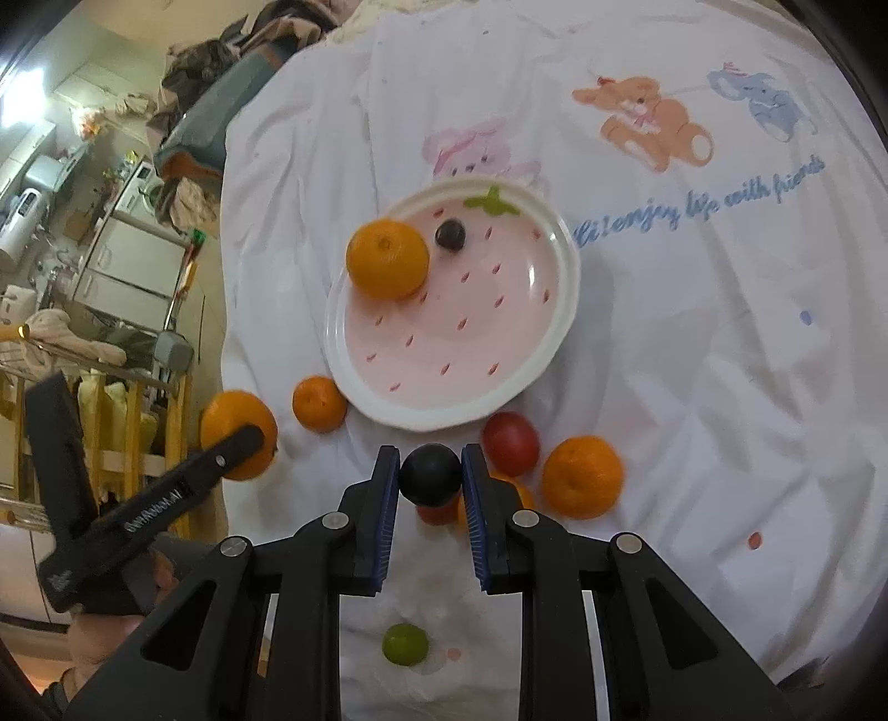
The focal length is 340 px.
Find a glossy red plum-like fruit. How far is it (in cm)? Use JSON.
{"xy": [511, 442], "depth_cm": 18.3}
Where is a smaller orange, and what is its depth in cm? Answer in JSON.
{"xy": [388, 257], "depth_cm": 22.7}
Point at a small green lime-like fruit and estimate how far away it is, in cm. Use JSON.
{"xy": [404, 643], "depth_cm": 16.4}
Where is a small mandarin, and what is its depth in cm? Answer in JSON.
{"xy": [317, 403], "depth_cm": 24.1}
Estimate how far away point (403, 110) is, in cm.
31.3
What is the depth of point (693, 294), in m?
0.156
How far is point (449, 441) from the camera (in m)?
0.217
